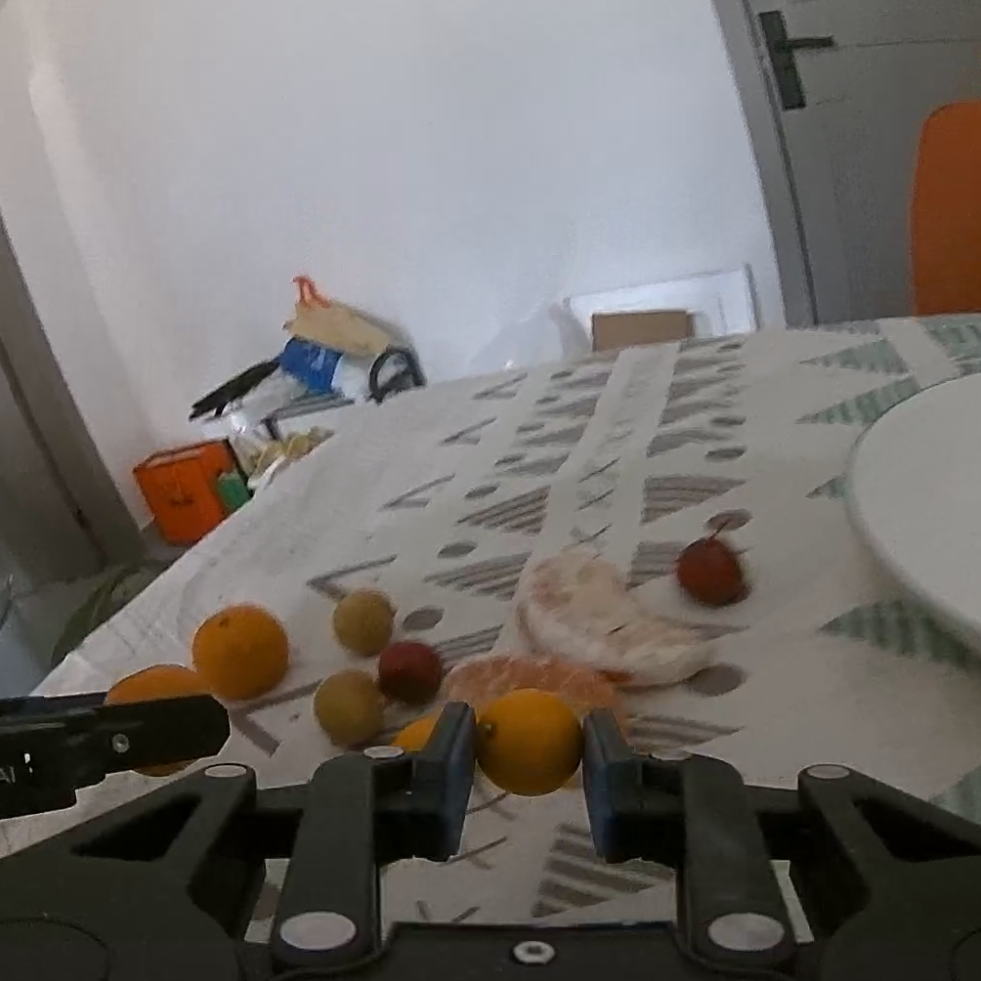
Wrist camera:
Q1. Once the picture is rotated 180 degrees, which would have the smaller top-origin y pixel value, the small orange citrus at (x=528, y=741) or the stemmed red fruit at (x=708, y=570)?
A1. the small orange citrus

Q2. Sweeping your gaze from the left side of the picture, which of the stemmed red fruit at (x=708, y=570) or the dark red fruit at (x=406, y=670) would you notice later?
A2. the stemmed red fruit

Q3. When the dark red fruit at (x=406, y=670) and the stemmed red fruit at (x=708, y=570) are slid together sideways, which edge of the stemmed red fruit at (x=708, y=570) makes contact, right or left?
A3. left

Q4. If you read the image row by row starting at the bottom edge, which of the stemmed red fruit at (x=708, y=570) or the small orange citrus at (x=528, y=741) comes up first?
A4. the small orange citrus

